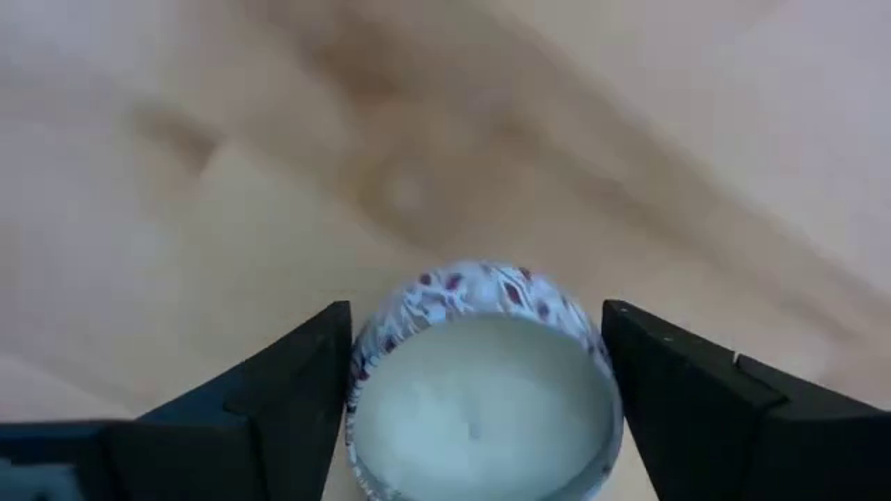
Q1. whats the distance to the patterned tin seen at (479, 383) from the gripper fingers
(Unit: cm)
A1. Around 1.6 centimeters, I'd say.

